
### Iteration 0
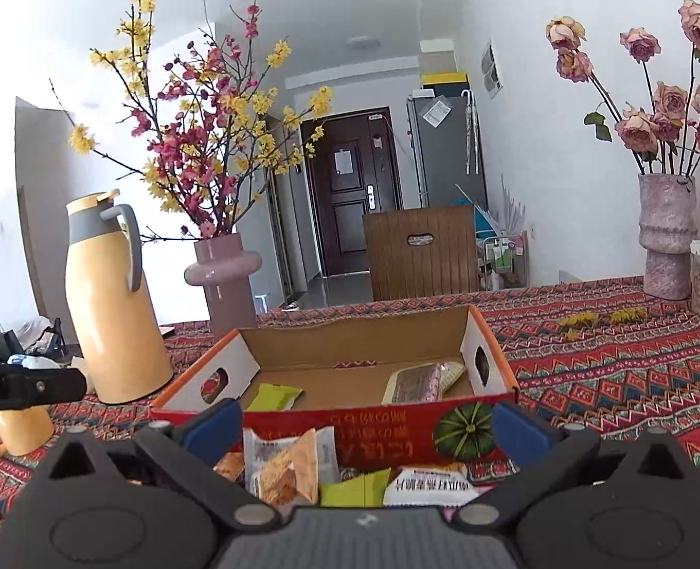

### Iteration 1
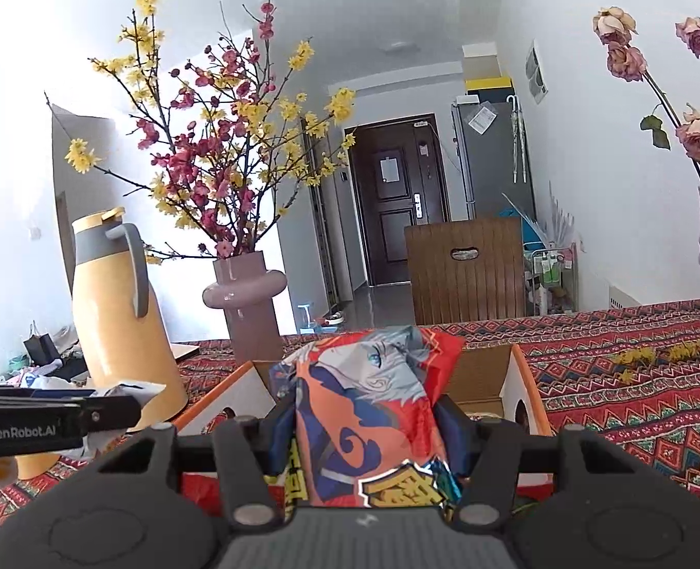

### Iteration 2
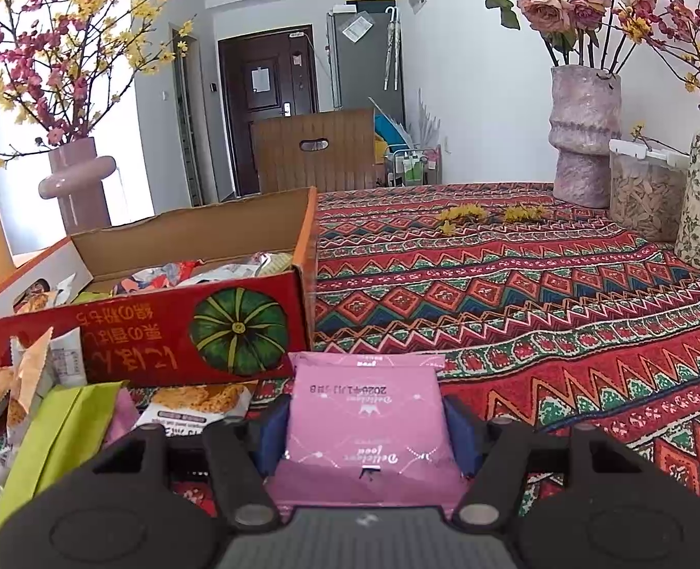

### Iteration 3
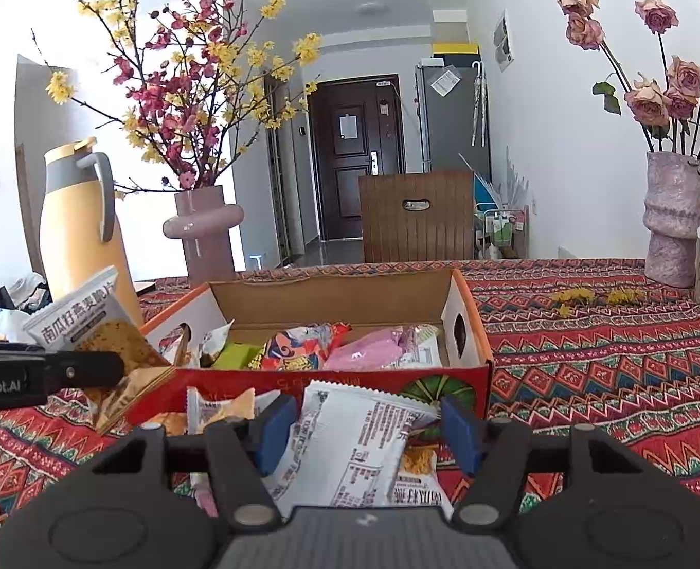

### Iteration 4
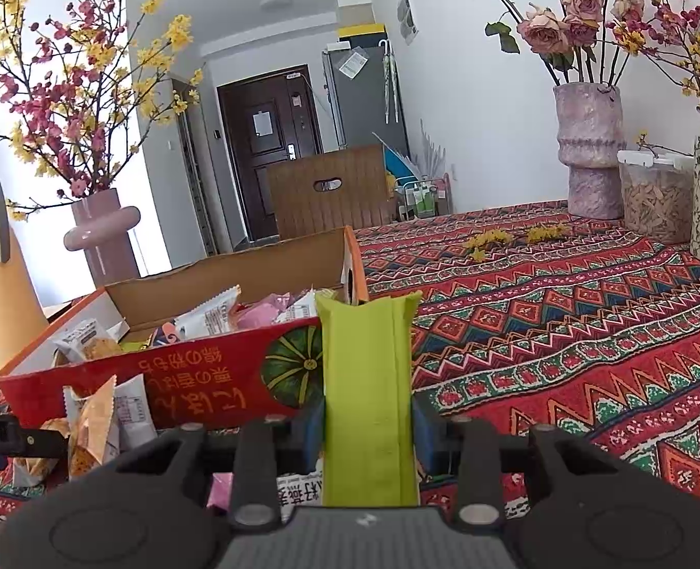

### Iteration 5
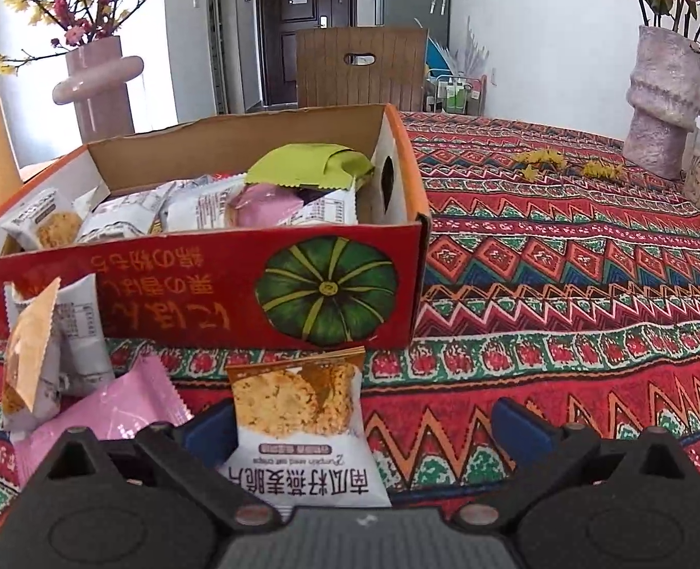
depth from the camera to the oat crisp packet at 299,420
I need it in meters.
Depth: 0.12m.

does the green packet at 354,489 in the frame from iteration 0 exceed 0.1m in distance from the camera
Yes.

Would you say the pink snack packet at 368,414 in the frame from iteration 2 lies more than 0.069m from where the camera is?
Yes.

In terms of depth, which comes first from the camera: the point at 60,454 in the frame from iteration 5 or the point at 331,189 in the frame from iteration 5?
Going with the point at 60,454 in the frame from iteration 5.

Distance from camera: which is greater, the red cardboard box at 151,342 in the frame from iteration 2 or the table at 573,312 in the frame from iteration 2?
Farther: the table

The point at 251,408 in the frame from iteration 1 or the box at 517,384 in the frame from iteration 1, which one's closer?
The box at 517,384 in the frame from iteration 1 is the nearer one.

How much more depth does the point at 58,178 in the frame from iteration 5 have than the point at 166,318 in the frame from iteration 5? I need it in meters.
Close to 0.12m.

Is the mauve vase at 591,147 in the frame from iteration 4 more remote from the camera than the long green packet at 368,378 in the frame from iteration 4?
Yes.

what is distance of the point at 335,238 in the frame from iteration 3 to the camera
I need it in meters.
Roughly 5.01m from the viewpoint.

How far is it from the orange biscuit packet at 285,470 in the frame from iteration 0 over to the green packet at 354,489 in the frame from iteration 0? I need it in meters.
Estimated: 0.05m.

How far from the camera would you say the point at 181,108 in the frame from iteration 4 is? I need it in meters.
About 0.67m.

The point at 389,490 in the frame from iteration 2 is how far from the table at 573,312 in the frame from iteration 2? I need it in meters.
approx 0.23m

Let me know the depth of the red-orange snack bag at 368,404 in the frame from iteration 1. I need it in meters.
0.12m.

